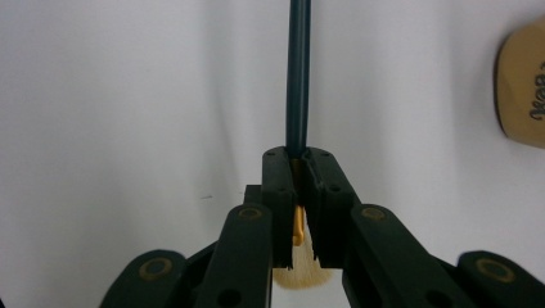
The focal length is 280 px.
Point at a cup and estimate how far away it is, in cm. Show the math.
Position in the image: (523, 90)
Edge pixels: (519, 27), (519, 141)
Apparent size = 141 - 27 = 114 px
Real size: about 7.2 cm
Depth = focal length * real size / apparent size = 280 * 7.2 / 114 = 17.7 cm
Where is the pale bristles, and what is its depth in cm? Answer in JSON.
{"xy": [302, 272], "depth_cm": 9.4}
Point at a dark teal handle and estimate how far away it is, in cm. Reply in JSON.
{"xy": [297, 77], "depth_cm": 8.4}
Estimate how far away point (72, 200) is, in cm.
14.9
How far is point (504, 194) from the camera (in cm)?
20.3
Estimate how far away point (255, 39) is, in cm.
15.0
